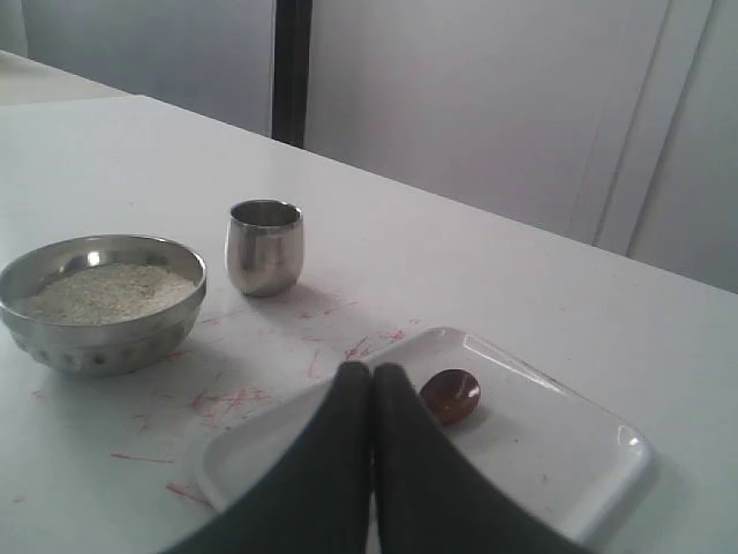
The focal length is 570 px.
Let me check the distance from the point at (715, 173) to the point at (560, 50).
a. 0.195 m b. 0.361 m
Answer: b
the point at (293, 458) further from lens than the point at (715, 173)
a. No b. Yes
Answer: a
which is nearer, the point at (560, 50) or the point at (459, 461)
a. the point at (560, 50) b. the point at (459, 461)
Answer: b
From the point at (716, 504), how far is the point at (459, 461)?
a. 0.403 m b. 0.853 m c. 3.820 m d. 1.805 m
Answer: a
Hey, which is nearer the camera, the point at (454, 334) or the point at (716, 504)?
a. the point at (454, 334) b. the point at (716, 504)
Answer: b
